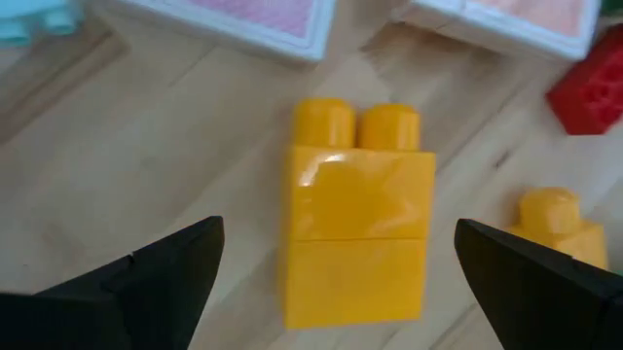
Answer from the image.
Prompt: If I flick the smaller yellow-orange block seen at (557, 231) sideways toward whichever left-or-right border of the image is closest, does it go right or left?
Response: Right

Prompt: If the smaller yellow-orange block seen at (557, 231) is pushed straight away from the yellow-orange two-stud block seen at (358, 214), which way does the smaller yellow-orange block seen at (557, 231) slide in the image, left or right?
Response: Right

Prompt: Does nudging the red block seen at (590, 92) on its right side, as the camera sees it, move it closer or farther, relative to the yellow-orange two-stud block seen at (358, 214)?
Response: Closer

